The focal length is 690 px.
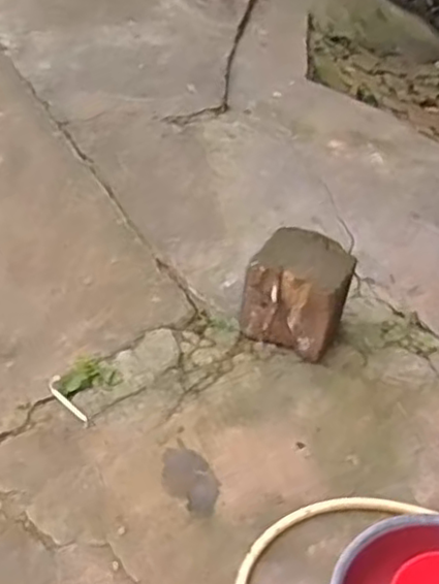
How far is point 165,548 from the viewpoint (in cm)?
111.0

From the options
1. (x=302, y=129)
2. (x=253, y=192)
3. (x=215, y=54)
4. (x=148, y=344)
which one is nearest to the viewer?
(x=148, y=344)

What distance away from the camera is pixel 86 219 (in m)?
1.81

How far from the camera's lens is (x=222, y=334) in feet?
5.03

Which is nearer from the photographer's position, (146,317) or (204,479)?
(204,479)

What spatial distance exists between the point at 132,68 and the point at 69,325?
136.8 cm

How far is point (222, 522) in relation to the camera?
3.785 ft

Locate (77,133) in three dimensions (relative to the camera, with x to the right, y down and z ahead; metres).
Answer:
(-0.414, -0.461, 2.128)

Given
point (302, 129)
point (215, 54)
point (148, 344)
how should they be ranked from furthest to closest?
point (215, 54)
point (302, 129)
point (148, 344)

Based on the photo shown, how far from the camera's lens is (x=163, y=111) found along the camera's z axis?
2.35 meters

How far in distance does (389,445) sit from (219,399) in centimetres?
34.6

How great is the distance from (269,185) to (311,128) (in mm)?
431

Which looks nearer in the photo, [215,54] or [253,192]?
[253,192]

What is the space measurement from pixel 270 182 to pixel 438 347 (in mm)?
737

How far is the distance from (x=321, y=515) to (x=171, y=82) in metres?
1.79

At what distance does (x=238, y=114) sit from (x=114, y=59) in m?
0.55

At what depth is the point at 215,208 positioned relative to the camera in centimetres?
191.5

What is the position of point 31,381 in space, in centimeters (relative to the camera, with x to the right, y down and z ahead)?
(-37.7, 18.2, 139.9)

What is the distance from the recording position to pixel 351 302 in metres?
1.62

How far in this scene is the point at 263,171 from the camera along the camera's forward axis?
209.2cm

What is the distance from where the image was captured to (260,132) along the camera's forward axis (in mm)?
2287

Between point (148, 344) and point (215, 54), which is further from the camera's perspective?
point (215, 54)

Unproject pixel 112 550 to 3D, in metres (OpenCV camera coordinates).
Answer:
(-0.175, 0.424, 1.104)
